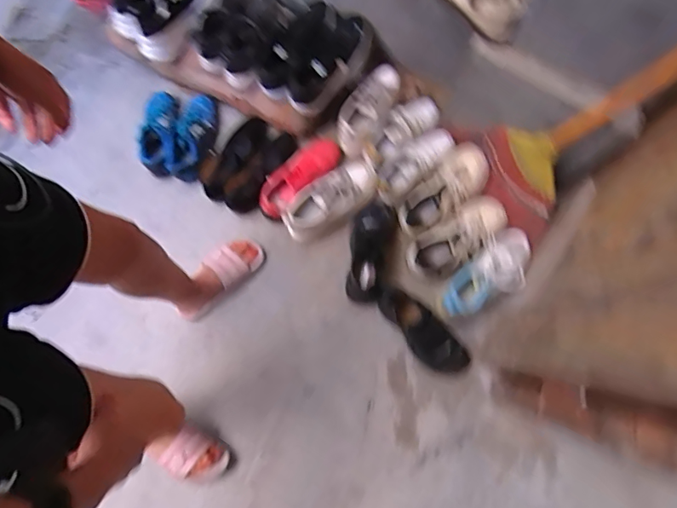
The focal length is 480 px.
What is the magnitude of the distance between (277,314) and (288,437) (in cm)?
28.0

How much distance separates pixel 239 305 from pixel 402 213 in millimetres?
448

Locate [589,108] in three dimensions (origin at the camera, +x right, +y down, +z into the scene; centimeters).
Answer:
(46.5, -26.9, 85.6)

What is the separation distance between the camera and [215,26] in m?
1.129

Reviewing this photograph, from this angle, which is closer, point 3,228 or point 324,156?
point 3,228

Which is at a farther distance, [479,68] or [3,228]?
[479,68]

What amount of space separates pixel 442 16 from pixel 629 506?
44.51 inches

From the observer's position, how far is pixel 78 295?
3.858 ft

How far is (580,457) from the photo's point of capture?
3.486 ft

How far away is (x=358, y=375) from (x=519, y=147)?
62.6 cm

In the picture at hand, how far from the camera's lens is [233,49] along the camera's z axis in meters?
1.109

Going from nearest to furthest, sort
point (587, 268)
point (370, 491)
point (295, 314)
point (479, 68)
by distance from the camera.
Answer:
point (587, 268) < point (479, 68) < point (370, 491) < point (295, 314)

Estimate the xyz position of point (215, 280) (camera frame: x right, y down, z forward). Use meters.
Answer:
(-0.277, 0.061, 1.104)

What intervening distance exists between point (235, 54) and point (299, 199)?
0.363 metres

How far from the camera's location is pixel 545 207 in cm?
105.4

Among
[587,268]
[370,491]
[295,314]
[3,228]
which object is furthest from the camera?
[295,314]

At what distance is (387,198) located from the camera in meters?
1.120

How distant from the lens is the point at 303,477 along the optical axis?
105.1 centimetres

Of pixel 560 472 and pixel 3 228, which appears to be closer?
pixel 3 228

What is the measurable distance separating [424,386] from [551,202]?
505 mm

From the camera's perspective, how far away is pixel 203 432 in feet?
3.522

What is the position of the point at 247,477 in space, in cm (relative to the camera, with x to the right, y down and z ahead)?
(-19.9, 49.1, 106.2)

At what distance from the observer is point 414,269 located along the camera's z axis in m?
1.094
